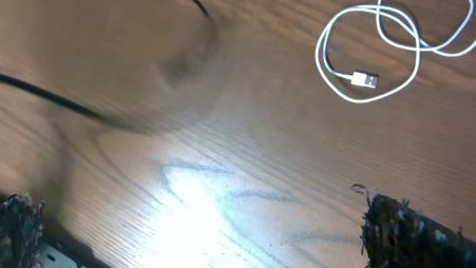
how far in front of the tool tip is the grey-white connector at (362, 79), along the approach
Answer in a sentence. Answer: In the gripper's forward direction, the gap from the tips to the grey-white connector at (362, 79) measures 12 in.
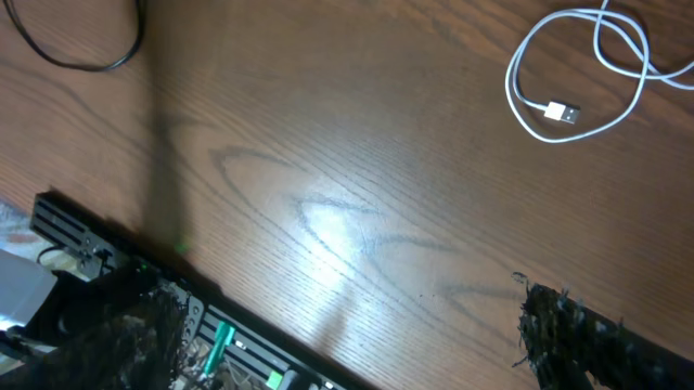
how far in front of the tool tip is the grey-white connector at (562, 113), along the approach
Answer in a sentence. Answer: In the gripper's forward direction, the gap from the tips to the grey-white connector at (562, 113) measures 10 in.
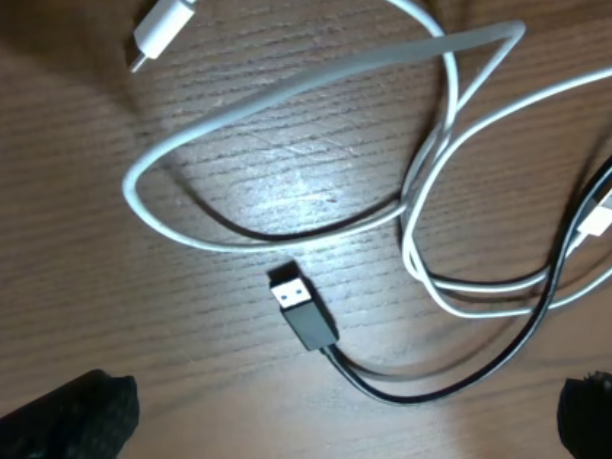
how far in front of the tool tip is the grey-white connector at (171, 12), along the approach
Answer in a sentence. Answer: In the gripper's forward direction, the gap from the tips to the grey-white connector at (171, 12) measures 2 in.
